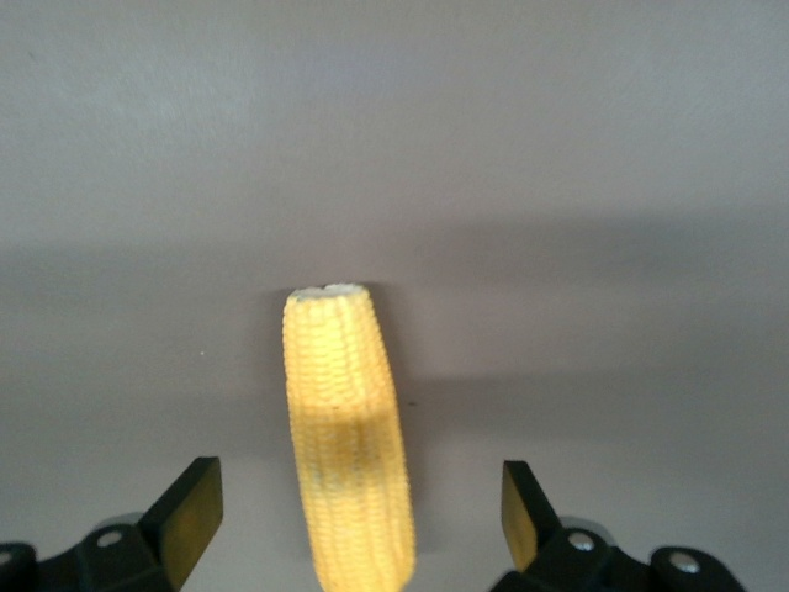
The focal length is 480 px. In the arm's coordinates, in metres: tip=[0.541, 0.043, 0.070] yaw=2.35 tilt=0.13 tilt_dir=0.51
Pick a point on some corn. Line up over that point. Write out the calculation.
Corn: pixel (344, 432)
Going straight down, the gripper lands at: (373, 421)
Offset right in the image ≈ -0.013 m
Offset up in the image ≈ -0.003 m
Image right, in the arm's axes = (cos(yaw), sin(yaw)) = (cos(2.35), sin(2.35)) = (-0.703, 0.711)
Image up, in the arm's axes = (-sin(yaw), cos(yaw)) = (-0.711, -0.703)
Move = offset right × image right + offset up × image up = -0.013 × (-0.703, 0.711) + (-0.003) × (-0.711, -0.703) = (0.011, -0.007) m
Goal = tip + move = (0.541, 0.043) + (0.011, -0.007) = (0.552, 0.036) m
Length of the move = √(0.011² + (-0.007)²) = 0.013 m
Lined up before the move (within 0.02 m)? 0.013 < 0.02, so yes
